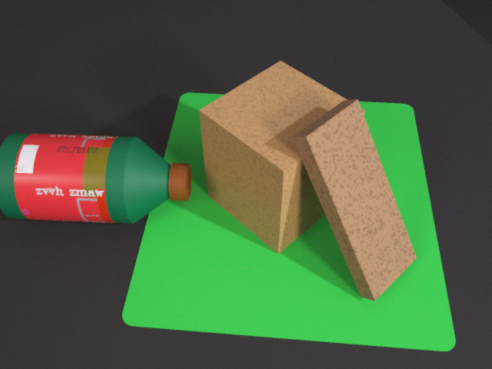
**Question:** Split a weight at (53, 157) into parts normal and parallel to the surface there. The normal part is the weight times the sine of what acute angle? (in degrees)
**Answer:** 75

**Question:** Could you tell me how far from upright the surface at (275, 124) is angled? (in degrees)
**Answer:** 90

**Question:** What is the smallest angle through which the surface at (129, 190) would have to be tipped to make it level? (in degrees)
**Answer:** 63

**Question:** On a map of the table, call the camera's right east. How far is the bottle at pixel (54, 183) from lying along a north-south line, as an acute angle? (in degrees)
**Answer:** 86

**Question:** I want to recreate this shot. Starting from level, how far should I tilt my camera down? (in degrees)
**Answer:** 49

